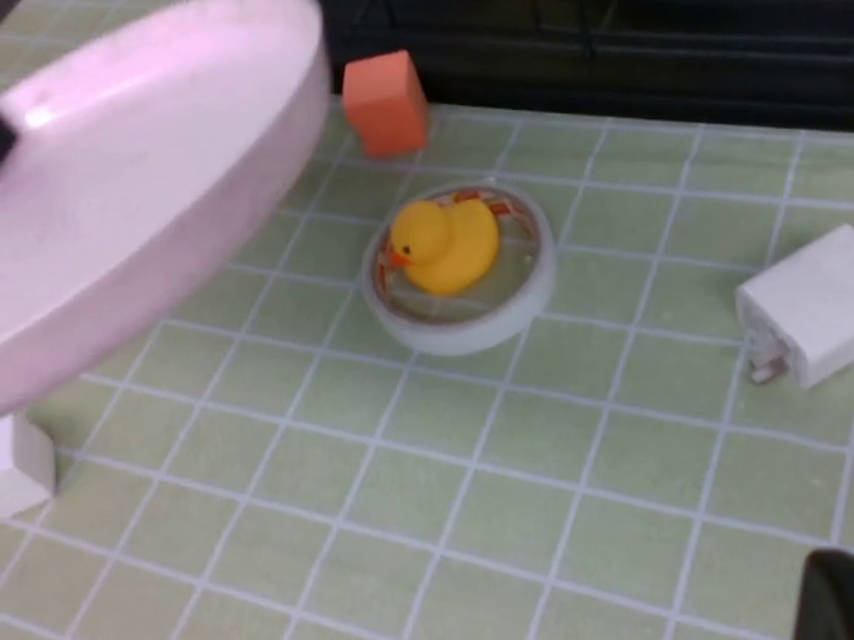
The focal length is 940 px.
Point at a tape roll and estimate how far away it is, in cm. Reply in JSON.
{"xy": [465, 338], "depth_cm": 41.4}
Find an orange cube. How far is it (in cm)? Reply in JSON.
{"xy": [383, 104], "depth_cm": 46.8}
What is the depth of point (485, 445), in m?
0.40
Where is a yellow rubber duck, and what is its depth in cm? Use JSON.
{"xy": [440, 242], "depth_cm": 41.4}
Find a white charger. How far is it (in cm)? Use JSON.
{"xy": [831, 306], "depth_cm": 36.2}
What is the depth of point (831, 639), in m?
0.10
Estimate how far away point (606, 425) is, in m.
0.39
